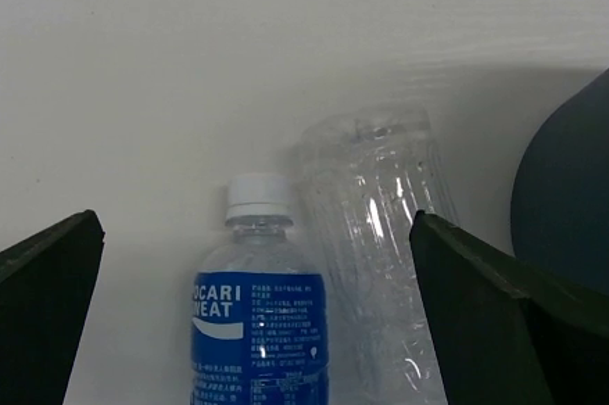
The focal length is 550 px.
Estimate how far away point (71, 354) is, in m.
0.130
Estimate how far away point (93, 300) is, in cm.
28.6
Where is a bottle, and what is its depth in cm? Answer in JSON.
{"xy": [260, 400], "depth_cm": 21.3}
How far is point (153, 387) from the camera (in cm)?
27.6
